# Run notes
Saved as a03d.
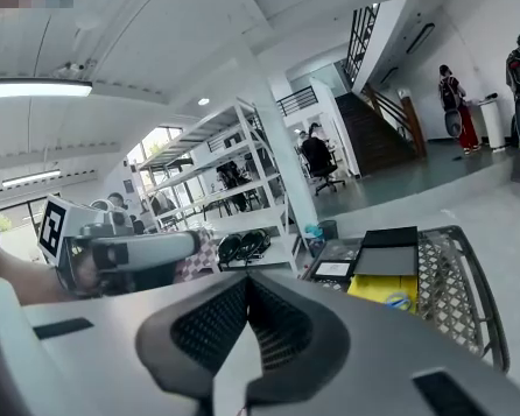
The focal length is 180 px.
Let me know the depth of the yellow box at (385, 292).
Approximately 45 centimetres
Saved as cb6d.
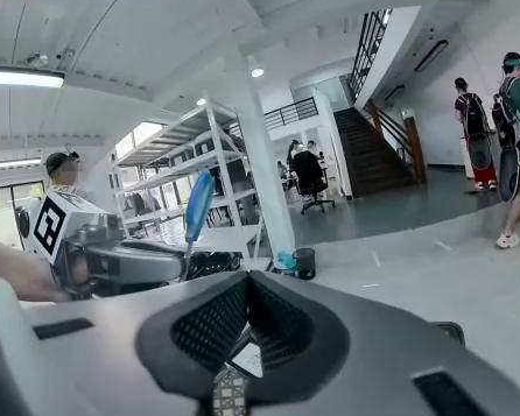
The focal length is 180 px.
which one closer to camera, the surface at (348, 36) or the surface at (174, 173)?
The surface at (174, 173)
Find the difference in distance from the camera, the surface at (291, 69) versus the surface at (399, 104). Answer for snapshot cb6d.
Approximately 170 centimetres
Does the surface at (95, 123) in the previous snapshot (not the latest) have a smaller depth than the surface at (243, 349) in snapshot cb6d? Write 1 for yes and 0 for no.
0
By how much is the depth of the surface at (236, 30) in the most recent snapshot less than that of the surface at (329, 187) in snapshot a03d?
219 centimetres
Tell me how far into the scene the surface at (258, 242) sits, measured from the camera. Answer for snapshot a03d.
Approximately 217 centimetres
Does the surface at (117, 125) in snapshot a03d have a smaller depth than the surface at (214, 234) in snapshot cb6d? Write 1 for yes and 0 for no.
0
